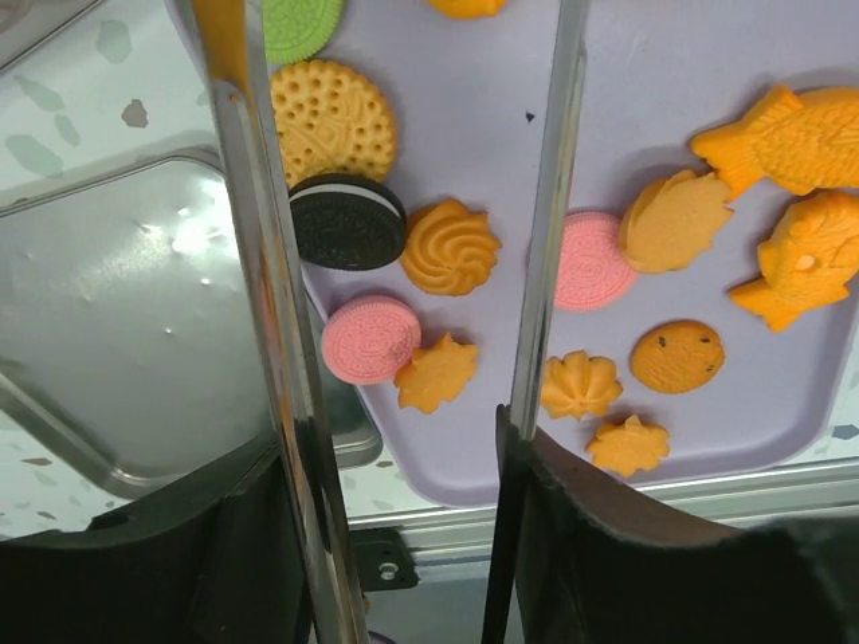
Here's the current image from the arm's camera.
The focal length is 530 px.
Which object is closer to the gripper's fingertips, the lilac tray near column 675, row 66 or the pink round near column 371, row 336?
pink round
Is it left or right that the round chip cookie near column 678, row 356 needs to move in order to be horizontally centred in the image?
left
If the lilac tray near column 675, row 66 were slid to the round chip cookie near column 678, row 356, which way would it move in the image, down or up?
down
